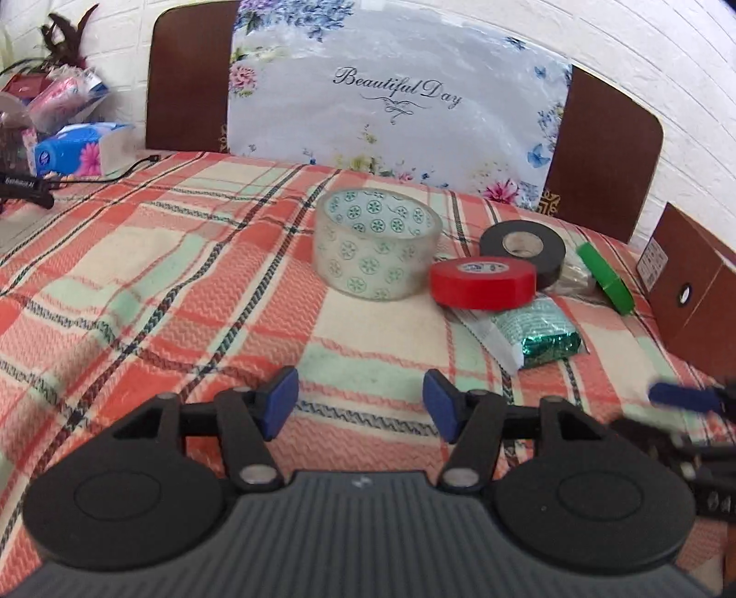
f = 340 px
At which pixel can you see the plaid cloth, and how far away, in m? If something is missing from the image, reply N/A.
(138,285), 0.180 meters
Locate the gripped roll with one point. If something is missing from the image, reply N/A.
N/A
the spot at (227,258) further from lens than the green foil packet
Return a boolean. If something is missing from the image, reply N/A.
True
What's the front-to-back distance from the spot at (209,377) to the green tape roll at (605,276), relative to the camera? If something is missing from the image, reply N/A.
Roughly 0.098 meters
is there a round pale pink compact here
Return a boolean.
False
